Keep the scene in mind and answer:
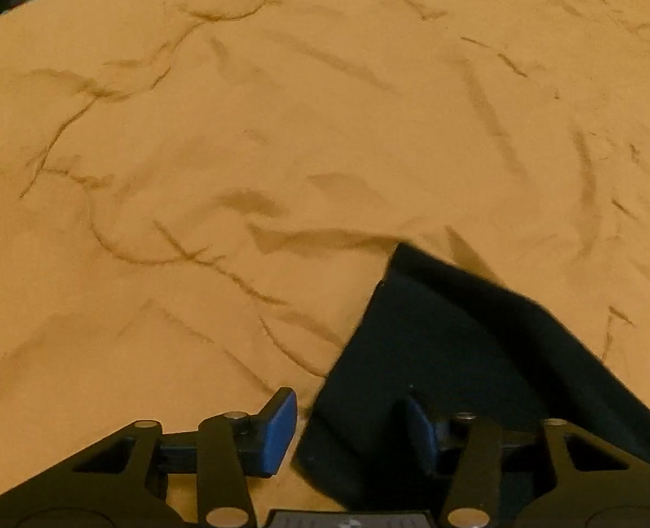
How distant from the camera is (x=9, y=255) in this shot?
6.70 inches

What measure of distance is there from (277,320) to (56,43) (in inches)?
11.96

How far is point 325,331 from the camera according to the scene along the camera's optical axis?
0.192 m

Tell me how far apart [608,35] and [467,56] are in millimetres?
569

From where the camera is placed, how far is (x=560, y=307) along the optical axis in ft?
0.749

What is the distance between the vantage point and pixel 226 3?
320mm

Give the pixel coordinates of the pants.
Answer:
(456, 346)

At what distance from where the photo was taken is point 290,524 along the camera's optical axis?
0.195 ft

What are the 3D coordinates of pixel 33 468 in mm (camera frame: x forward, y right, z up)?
(125, -124, -81)

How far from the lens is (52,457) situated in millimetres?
131

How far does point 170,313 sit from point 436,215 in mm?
159

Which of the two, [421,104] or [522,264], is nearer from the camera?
[522,264]

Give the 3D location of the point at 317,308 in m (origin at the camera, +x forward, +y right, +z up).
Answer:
(0.196, -0.003, -0.021)

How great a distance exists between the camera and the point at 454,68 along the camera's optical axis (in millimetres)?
340

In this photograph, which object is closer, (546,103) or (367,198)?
(367,198)

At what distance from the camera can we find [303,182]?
0.762 ft

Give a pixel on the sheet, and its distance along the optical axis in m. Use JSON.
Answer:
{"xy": [236, 154], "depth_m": 0.235}

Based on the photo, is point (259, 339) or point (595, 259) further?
point (595, 259)
